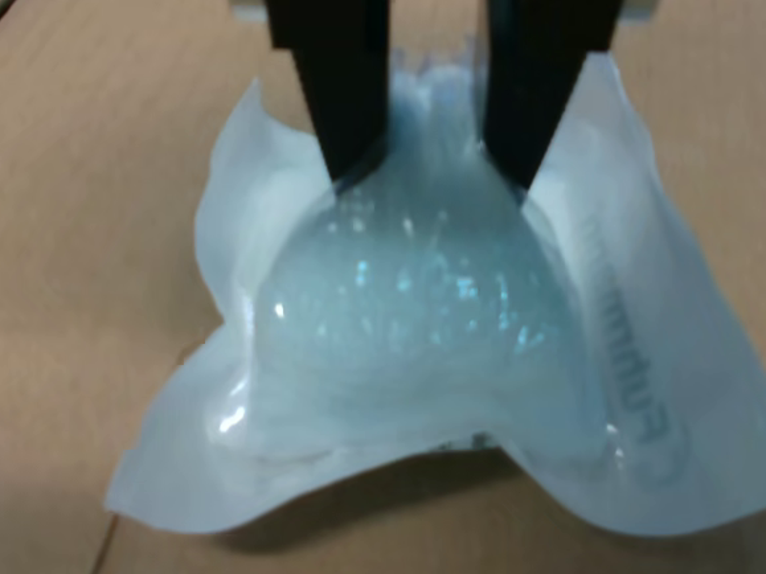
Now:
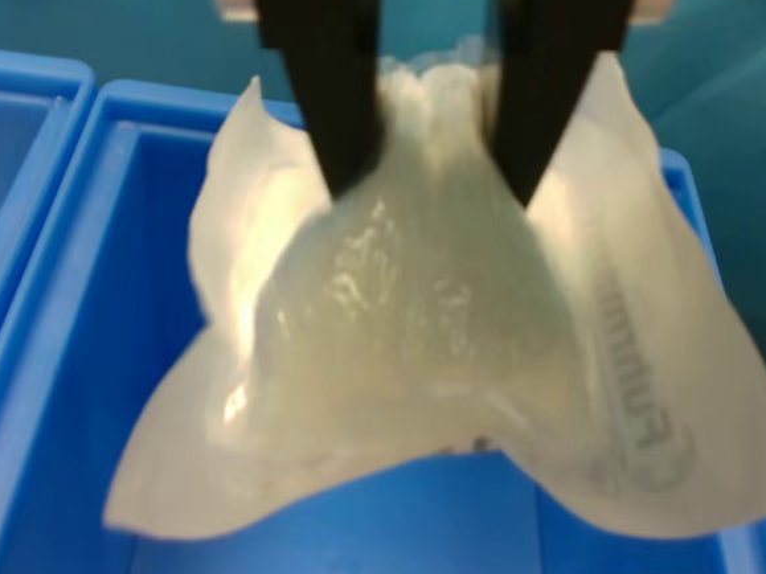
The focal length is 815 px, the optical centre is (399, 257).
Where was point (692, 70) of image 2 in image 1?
out of view
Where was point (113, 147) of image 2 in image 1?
out of view
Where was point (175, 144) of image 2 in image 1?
out of view
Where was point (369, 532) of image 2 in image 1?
out of view
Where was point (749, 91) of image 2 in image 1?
out of view
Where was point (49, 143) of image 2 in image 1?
out of view
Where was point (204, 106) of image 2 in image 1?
out of view
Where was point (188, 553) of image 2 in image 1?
out of view
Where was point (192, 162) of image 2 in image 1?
out of view
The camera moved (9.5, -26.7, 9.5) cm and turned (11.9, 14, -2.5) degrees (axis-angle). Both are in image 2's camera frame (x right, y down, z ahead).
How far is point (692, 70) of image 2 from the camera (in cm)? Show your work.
Same point in image 1: out of view, so can't triangulate
Depth by eye ~ 40.6 cm
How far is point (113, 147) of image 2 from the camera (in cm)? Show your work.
Same point in image 1: out of view, so can't triangulate
Depth by eye ~ 20.1 cm
